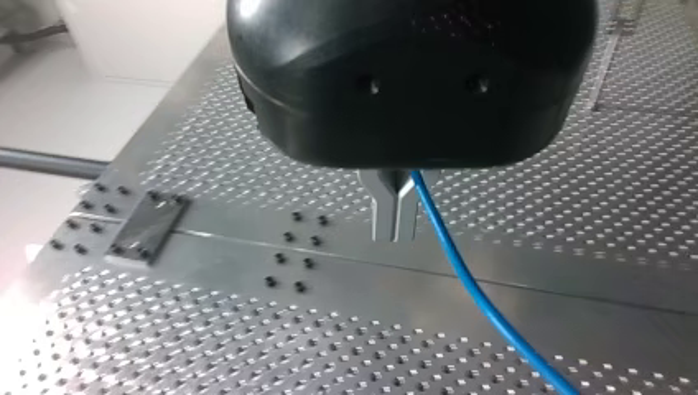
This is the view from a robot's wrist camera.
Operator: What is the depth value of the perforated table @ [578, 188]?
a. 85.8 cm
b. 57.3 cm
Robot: b.
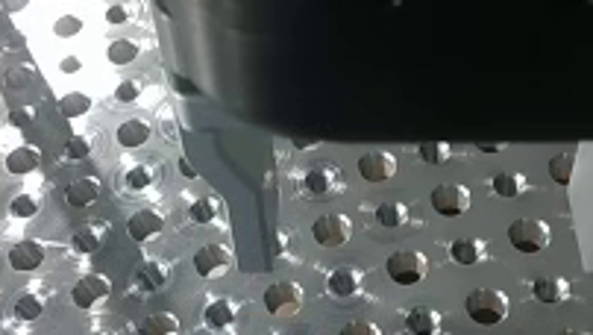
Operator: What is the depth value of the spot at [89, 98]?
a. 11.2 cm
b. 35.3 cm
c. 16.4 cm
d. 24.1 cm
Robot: d.
